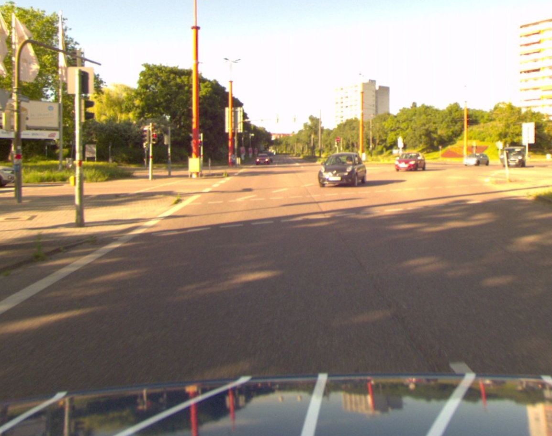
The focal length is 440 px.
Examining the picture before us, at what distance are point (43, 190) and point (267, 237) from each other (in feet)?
51.1

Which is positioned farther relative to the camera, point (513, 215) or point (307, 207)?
point (307, 207)

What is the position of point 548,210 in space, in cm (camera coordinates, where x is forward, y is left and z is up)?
(1014, -674, 15)

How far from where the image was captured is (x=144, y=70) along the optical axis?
198 ft

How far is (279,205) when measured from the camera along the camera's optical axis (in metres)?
13.9

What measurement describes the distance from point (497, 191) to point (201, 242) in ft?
39.0

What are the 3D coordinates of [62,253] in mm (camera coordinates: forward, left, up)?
(8196, 3628, -562)

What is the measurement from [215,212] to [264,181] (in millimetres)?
11815

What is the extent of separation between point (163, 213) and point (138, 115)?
5457cm

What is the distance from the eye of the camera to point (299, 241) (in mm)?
8434

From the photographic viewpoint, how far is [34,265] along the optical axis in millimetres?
7272

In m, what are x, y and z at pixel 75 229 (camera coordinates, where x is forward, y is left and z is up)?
(10.17, 4.28, -0.18)

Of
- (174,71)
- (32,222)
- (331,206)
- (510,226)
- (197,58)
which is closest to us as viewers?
(510,226)

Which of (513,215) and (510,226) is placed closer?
(510,226)

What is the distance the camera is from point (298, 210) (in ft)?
41.0

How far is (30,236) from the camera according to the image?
1001cm

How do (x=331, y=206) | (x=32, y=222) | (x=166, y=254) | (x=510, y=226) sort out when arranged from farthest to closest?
(x=331, y=206) > (x=32, y=222) > (x=510, y=226) > (x=166, y=254)

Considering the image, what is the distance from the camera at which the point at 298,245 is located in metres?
8.07

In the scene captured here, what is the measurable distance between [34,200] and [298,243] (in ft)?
40.1

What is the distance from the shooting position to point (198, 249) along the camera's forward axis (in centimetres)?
819

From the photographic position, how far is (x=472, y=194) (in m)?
14.7

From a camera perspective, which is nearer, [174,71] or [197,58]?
[197,58]

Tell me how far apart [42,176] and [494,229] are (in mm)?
23639
